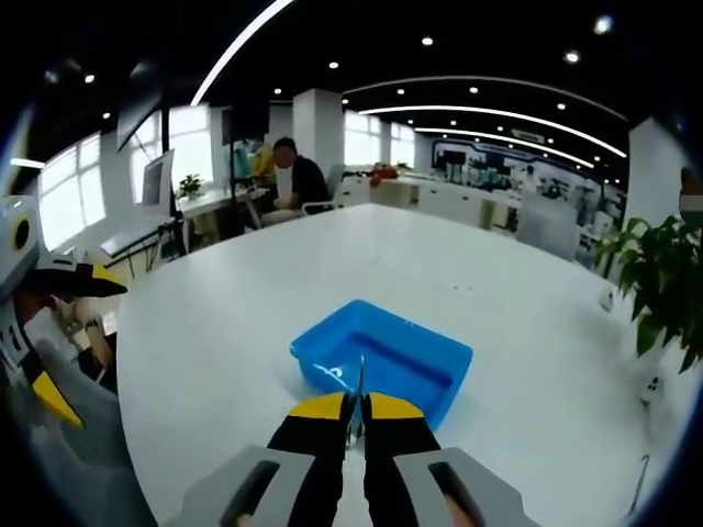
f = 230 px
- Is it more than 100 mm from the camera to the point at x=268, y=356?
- yes
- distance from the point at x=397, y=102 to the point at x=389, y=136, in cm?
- 144.0 cm
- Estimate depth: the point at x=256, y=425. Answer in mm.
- 193 mm
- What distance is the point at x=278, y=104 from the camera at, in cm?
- 348.2 cm
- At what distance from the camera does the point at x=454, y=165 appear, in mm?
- 4565 mm
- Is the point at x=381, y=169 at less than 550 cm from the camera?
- yes
